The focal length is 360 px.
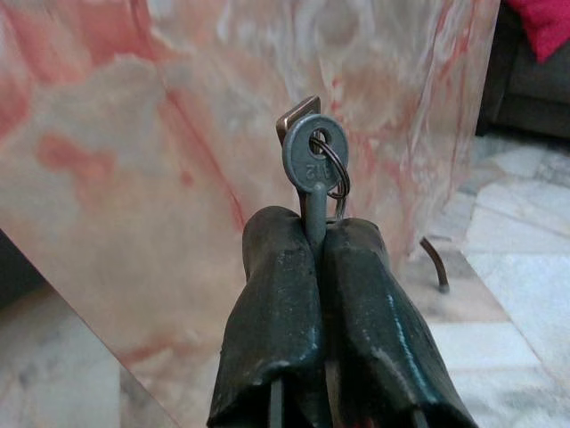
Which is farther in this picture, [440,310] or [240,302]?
[440,310]

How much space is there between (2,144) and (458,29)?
0.64 meters

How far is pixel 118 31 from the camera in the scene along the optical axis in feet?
0.64

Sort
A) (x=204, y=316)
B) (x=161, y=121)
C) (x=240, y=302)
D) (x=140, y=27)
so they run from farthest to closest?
(x=204, y=316) > (x=161, y=121) > (x=140, y=27) > (x=240, y=302)

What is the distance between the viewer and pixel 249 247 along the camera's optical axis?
0.09 meters

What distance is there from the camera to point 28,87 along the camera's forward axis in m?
0.17

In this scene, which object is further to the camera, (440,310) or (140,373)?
(440,310)

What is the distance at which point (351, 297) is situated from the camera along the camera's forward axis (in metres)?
0.06

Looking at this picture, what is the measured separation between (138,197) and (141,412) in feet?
2.66

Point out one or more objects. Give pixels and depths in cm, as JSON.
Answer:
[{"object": "grey metal key", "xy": [313, 165], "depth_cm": 8.5}]

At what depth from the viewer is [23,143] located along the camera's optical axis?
0.18 meters

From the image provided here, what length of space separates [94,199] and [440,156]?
0.66m

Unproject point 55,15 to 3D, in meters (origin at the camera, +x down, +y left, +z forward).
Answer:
(-0.096, 0.111, 0.173)

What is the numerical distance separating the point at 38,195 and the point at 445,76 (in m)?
0.61

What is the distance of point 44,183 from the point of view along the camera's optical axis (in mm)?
191

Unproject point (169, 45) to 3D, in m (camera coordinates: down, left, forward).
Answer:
(-0.104, 0.071, 0.219)

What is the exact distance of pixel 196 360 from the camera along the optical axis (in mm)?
338

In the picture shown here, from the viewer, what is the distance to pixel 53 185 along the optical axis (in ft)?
0.64
